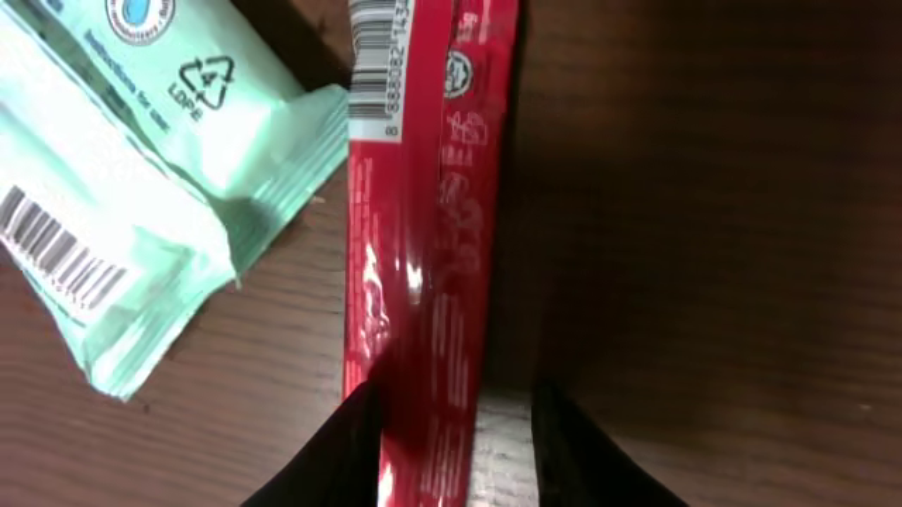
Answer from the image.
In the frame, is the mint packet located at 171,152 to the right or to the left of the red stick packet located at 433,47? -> left
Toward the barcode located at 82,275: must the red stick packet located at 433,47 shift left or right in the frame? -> left
